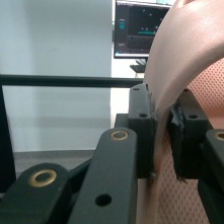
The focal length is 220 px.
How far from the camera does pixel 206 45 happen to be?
2.90 inches

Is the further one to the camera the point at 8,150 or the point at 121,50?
the point at 121,50

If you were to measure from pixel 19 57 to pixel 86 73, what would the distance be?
422mm

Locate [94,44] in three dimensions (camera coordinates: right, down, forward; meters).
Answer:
(-0.108, -0.446, 1.466)

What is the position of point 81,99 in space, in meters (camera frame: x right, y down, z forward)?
(-0.209, -0.087, 1.608)

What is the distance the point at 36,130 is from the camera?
168.6cm

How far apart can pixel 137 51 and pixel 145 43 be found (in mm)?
79

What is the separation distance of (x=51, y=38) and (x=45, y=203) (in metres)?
1.517

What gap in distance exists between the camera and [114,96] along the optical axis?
170.4 centimetres

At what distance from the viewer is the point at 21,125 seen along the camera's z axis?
5.459 ft

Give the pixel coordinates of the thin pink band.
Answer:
[159,134]

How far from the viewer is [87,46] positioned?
146.7 centimetres

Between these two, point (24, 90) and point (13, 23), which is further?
point (24, 90)

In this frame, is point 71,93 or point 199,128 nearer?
point 199,128

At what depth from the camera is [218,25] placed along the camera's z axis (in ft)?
0.247

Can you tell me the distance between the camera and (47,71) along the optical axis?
152.2 cm

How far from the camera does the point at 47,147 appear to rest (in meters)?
1.744

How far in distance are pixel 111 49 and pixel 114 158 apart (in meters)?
1.481
